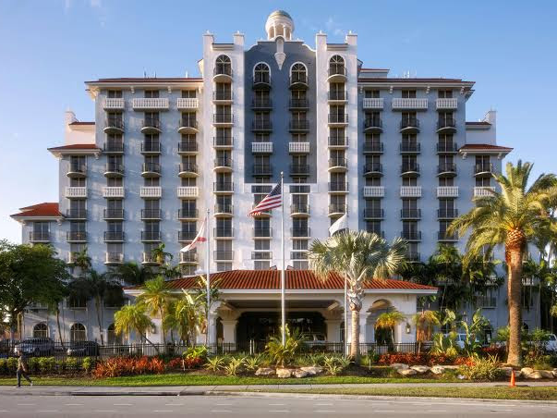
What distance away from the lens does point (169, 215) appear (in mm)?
68794

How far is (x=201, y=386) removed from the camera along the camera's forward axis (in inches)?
1063

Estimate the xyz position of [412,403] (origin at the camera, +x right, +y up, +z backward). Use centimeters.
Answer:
(502, -729, -2234)

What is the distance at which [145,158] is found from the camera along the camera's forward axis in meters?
69.9

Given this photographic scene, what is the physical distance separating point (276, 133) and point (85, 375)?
44.1m

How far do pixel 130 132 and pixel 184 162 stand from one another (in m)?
7.36

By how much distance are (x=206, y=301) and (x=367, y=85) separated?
43249 millimetres

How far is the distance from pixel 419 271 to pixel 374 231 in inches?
276

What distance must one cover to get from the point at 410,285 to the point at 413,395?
57.4ft

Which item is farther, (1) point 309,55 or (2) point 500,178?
(1) point 309,55

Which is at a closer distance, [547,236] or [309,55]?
[547,236]

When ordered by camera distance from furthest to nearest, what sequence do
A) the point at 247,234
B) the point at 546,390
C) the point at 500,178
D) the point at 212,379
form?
the point at 247,234
the point at 500,178
the point at 212,379
the point at 546,390

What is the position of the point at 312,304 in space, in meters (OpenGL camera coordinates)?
(2.91, -8.14, -50.66)

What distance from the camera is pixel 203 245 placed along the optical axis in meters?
66.6

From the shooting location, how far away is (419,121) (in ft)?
234

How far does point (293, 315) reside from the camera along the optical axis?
2279 inches

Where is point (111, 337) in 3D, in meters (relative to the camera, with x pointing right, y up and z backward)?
(-18.85, -14.42, -66.78)

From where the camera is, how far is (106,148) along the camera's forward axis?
69705 millimetres

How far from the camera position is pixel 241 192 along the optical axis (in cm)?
6664

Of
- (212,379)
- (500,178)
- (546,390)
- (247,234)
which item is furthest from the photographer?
(247,234)

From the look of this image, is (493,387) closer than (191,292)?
Yes

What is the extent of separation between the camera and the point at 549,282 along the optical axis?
203 ft

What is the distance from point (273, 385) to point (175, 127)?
48.0 m
